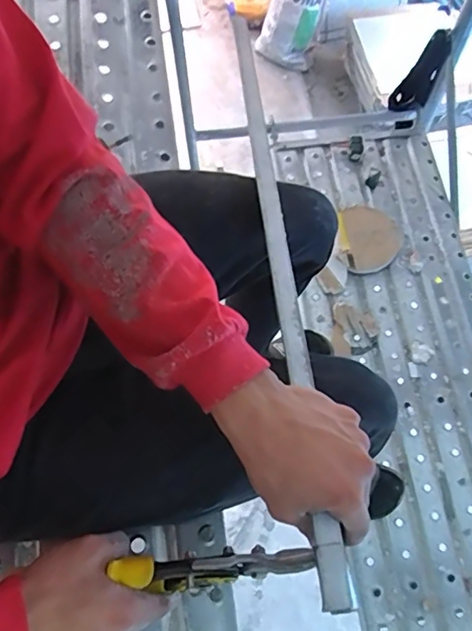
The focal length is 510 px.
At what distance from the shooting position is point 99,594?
0.36 metres

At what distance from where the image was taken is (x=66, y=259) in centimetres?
36.6

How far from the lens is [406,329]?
3.487 ft

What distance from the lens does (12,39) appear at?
1.078 ft

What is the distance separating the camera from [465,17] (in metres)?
1.09

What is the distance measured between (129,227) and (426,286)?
88.6 centimetres

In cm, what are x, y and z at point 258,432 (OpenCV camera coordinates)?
(1.5, 7.6, 32.6)

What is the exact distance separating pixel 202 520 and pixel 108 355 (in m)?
0.20

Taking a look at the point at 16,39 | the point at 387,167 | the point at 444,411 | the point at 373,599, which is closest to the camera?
the point at 16,39

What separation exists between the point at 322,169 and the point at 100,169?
966 millimetres

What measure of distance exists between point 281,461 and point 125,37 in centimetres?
70.8

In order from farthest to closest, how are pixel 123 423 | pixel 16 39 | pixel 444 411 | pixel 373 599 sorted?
1. pixel 444 411
2. pixel 373 599
3. pixel 123 423
4. pixel 16 39

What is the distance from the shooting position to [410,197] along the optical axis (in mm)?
1192

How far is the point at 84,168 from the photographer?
0.35m

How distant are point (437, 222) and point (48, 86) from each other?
40.06 inches

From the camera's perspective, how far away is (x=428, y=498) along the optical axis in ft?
3.00

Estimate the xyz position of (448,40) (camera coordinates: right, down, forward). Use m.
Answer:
(0.479, -0.615, 1.144)

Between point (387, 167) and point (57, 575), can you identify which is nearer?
point (57, 575)

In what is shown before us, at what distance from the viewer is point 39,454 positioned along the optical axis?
40.3cm

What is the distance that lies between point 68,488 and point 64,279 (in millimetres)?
163

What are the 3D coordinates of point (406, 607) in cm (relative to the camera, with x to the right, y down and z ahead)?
(29.5, 50.6, 83.8)

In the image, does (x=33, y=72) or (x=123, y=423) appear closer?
(x=33, y=72)

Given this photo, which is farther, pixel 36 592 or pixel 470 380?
pixel 470 380
